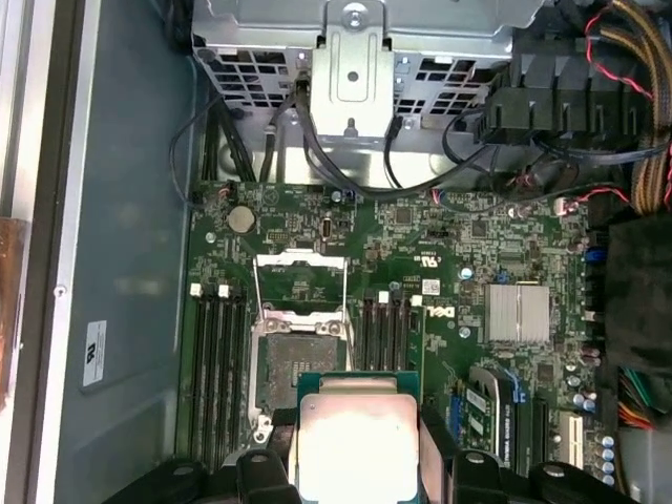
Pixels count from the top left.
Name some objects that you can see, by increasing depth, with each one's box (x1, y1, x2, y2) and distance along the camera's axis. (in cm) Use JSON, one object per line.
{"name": "black cable", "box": [533, 135, 669, 166], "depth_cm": 23.6}
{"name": "black RAM slot", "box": [531, 397, 549, 466], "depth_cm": 29.9}
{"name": "silver heatsink", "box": [485, 285, 550, 343], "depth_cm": 30.2}
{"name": "black RAM slot", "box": [396, 300, 411, 371], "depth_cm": 30.5}
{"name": "black RAM slot", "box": [357, 300, 374, 371], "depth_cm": 30.6}
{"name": "black RAM slot", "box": [373, 303, 387, 371], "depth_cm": 30.6}
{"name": "black RAM slot", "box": [228, 296, 246, 450], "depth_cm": 30.7}
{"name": "black RAM slot", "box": [384, 299, 400, 371], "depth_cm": 30.7}
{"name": "black RAM slot", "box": [203, 297, 220, 464], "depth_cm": 30.7}
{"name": "black RAM slot", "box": [190, 299, 207, 459], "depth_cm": 30.8}
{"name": "black cable", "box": [441, 107, 487, 174], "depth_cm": 30.9}
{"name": "black RAM slot", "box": [213, 299, 232, 470], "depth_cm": 30.9}
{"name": "green motherboard", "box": [177, 183, 610, 476], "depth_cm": 31.4}
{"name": "black cable", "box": [383, 117, 403, 189], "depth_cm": 32.5}
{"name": "black cable", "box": [214, 100, 256, 182], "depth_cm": 33.4}
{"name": "black cable", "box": [259, 92, 295, 183], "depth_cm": 33.7}

